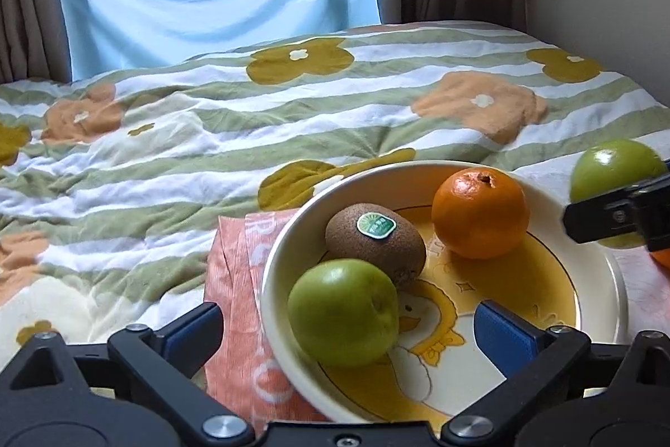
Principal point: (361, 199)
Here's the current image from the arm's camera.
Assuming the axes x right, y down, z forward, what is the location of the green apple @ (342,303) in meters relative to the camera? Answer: [-0.002, 0.040, 0.181]
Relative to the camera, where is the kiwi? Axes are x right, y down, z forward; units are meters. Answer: [0.027, 0.022, 0.223]
